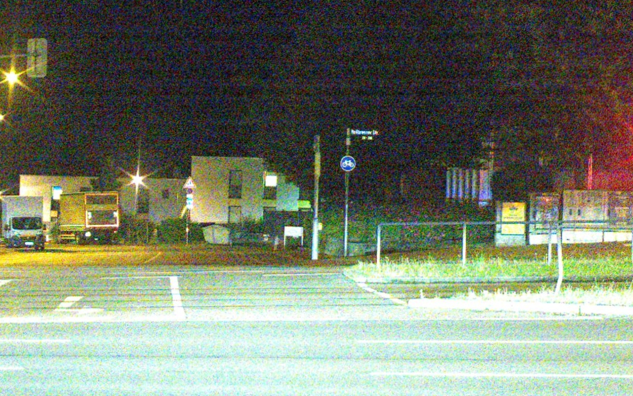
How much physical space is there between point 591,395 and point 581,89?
129ft

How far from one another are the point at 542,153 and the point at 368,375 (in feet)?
154

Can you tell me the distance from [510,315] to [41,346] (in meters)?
7.00

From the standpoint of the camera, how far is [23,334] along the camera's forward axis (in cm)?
2158

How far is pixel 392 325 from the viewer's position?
22686 mm

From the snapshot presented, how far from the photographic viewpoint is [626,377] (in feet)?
55.9

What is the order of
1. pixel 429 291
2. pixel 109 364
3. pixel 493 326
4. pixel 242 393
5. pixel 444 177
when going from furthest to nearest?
pixel 444 177
pixel 429 291
pixel 493 326
pixel 109 364
pixel 242 393

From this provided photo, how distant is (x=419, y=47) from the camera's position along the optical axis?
58.2 m

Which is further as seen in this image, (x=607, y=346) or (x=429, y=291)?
(x=429, y=291)

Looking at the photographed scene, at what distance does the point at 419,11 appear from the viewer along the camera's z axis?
193 ft

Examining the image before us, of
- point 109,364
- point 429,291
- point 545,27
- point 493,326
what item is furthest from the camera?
point 545,27

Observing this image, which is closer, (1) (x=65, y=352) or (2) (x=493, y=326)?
(1) (x=65, y=352)

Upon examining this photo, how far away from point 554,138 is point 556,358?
33.3 metres

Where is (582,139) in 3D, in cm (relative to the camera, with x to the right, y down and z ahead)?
(693, -152, 5151)

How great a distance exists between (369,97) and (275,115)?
1837 cm

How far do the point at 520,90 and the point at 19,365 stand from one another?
4687cm

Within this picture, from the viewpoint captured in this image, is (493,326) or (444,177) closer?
(493,326)

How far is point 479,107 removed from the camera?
5366 centimetres

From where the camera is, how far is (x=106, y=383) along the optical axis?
16.2 meters

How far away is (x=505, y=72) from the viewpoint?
5946 centimetres

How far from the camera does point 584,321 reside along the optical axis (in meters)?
23.1

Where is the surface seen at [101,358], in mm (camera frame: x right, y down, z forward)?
(-1999, 1488, 18296)

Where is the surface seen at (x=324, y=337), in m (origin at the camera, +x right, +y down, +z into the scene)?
(0.08, 1.46, 20.75)
